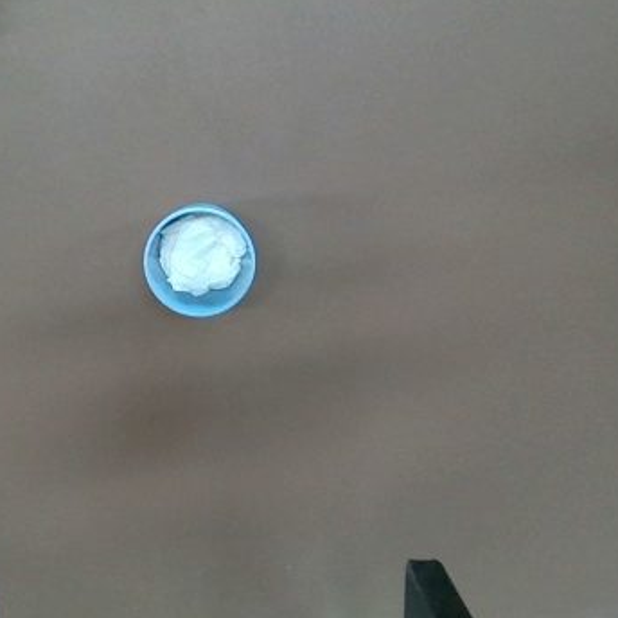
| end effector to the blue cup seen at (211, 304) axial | 0.366 m |
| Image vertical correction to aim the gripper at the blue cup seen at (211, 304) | up |
